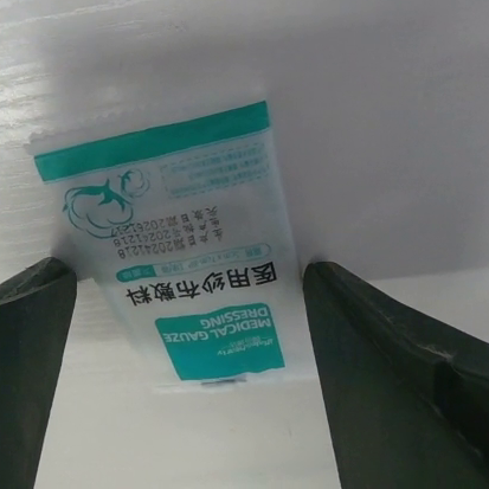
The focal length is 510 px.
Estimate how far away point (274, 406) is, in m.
0.19
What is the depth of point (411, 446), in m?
0.07
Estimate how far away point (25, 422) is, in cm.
10.6
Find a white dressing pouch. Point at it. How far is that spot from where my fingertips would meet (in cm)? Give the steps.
Where the fingertips would meet: at (187, 265), depth ~ 14.9 cm
White dressing pouch: at (169, 193), depth ~ 13.5 cm
Forward = object depth - fingertip depth = 13.5 - 14.9 = -1.4 cm
Right of the fingertips ~ -0.4 cm
Down from the fingertips ~ -2.1 cm
Distance = sqrt(forward**2 + right**2 + down**2) = sqrt((-1.4)**2 + (-0.4)**2 + (-2.1)**2) = 2.6 cm
